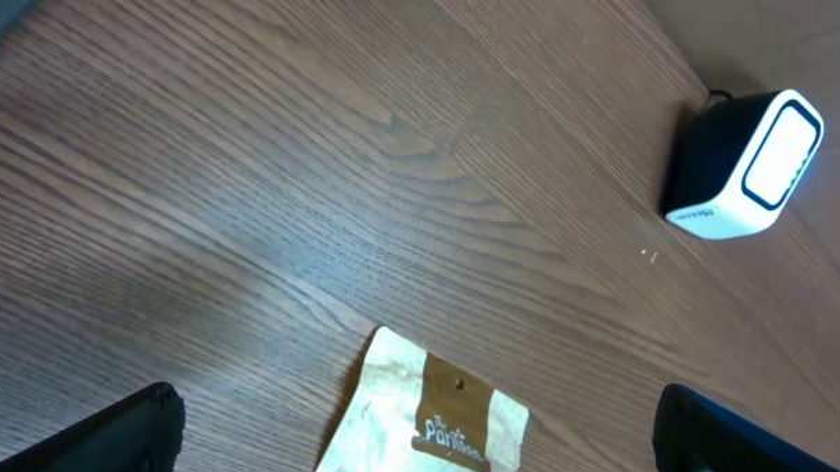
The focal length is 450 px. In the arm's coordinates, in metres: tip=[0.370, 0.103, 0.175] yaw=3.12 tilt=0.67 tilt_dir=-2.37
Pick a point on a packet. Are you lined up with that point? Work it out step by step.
Packet: pixel (431, 429)
Spot straight below the gripper: (255, 307)
Error right in the picture ≈ 0.117 m
Error up in the picture ≈ -0.090 m
Picture right, in the arm's axes = (cos(yaw), sin(yaw)) = (cos(3.12), sin(3.12)) = (-1.000, 0.022)
Picture up, in the arm's axes = (-sin(yaw), cos(yaw)) = (-0.022, -1.000)
Move = error right × picture right + error up × picture up = 0.117 × (-1.000, 0.022) + (-0.090) × (-0.022, -1.000) = (-0.115, 0.093) m
New position = tip + move = (0.370, 0.103) + (-0.115, 0.093) = (0.255, 0.196) m
Length of the move = √((-0.115)² + 0.093²) = 0.148 m
Lined up (within 0.02 m)? 0.148 ≥ 0.02, so no
